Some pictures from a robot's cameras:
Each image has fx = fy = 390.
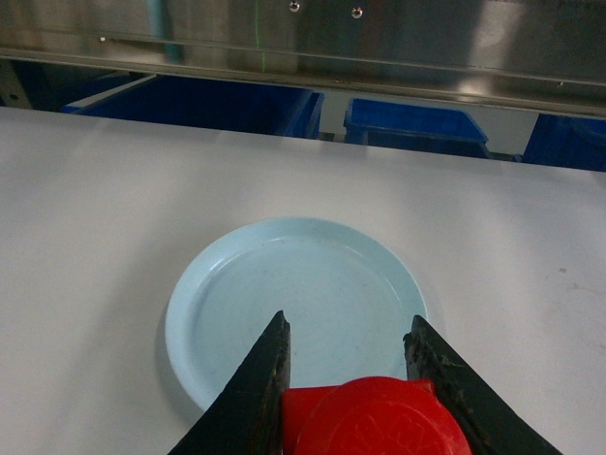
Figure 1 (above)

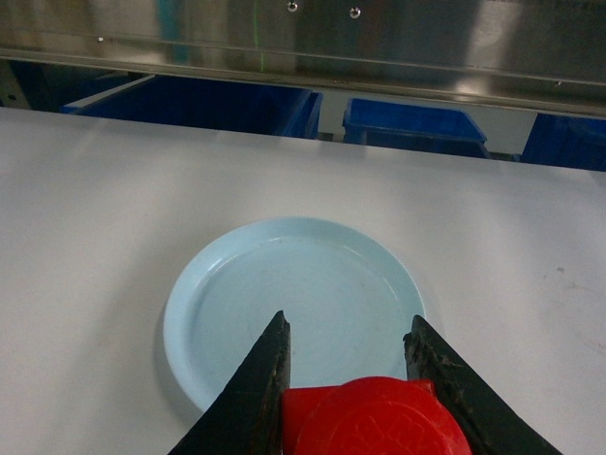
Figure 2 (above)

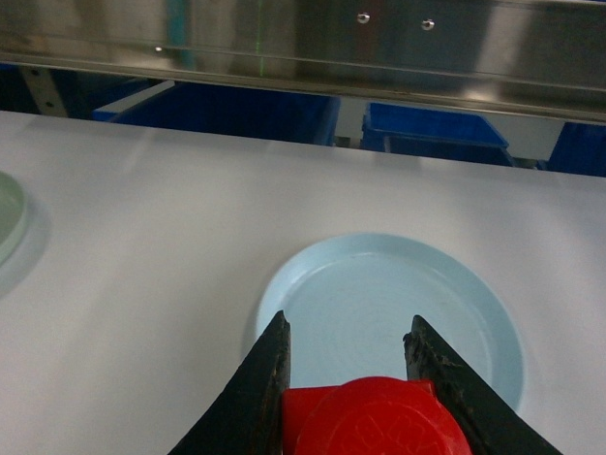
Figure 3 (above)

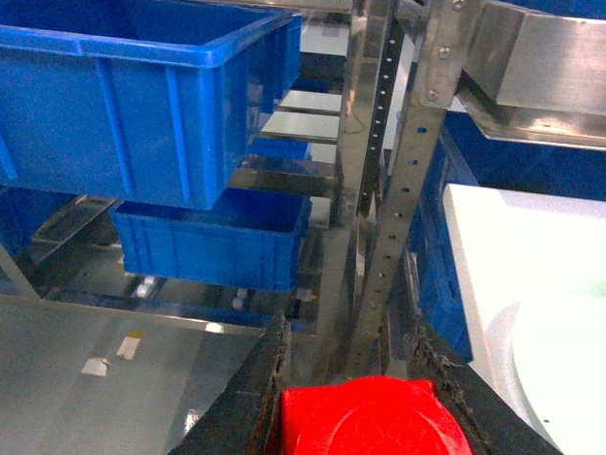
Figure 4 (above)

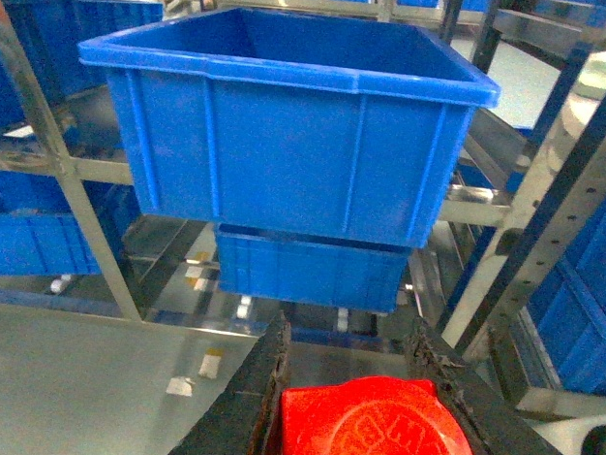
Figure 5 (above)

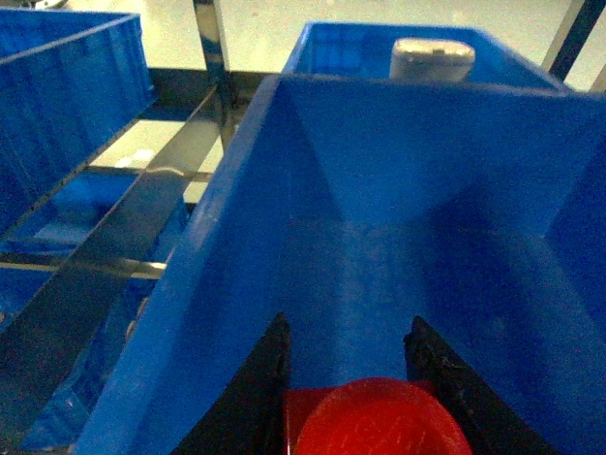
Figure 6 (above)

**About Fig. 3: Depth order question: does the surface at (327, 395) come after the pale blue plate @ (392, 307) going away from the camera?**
No.

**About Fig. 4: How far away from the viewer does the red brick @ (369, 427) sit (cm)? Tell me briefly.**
Roughly 6.1 centimetres.

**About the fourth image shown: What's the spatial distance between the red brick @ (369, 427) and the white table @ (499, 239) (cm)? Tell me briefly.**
Estimated: 37.5 centimetres.

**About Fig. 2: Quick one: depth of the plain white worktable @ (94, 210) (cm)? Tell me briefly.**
About 37.3 centimetres.

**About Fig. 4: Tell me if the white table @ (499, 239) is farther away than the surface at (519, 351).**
Yes.

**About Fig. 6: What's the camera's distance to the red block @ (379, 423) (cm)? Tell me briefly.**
Depth: 6.0 centimetres.

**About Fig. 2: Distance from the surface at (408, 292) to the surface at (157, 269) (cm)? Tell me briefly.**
approx 20.5 centimetres

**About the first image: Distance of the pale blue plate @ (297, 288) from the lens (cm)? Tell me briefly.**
Close to 30.7 centimetres.

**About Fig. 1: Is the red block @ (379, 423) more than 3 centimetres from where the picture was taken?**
Yes.

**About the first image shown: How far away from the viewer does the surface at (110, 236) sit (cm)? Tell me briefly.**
34.8 centimetres from the camera.

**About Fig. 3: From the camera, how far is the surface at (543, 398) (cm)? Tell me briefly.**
Approximately 25.5 centimetres.

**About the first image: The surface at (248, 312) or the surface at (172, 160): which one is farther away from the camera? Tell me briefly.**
Probably the surface at (172, 160).

